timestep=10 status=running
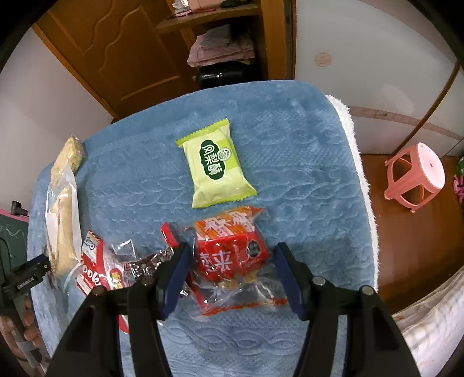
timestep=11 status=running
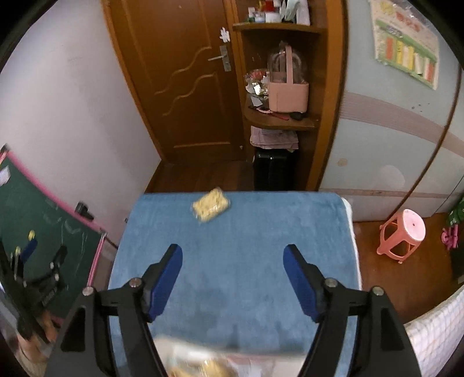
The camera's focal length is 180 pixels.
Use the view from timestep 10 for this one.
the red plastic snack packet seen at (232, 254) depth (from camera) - 99 mm
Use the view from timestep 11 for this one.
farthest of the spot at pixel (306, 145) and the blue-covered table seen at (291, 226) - the spot at pixel (306, 145)
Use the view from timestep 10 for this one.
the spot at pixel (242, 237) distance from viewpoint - 102 mm
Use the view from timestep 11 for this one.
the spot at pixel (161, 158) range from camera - 1643 mm
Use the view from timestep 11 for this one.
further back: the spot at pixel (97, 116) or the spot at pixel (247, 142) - the spot at pixel (247, 142)
